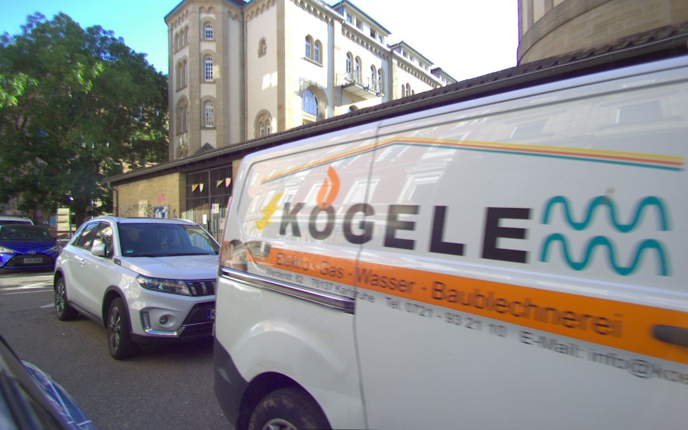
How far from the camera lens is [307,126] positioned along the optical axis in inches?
65.9

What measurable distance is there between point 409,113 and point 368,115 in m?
0.22

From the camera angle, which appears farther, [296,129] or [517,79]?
[296,129]

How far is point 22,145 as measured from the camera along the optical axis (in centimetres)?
2152

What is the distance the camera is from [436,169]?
3.77 ft

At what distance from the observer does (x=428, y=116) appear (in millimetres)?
1264

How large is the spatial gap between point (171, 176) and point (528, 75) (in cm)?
1396

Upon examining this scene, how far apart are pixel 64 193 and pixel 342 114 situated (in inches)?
886

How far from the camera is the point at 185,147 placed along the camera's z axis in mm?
22387

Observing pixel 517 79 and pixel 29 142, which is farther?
pixel 29 142

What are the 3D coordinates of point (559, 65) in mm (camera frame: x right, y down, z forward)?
(666, -433, 1077)

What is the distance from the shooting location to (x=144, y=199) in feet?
49.1

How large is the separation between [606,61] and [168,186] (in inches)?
565

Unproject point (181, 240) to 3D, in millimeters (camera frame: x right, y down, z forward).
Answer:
(-2651, 442, 6044)

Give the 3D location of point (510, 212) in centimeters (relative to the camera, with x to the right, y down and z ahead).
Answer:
(56, 0, 116)

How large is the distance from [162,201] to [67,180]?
9278mm

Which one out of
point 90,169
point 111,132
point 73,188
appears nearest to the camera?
point 73,188

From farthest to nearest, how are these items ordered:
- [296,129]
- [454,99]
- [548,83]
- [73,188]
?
[73,188]
[296,129]
[454,99]
[548,83]

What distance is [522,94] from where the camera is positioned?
116 cm

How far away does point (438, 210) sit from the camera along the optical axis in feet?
3.70

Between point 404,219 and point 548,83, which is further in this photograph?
point 404,219

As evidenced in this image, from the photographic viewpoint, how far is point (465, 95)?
136 cm

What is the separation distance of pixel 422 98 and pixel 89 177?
974 inches
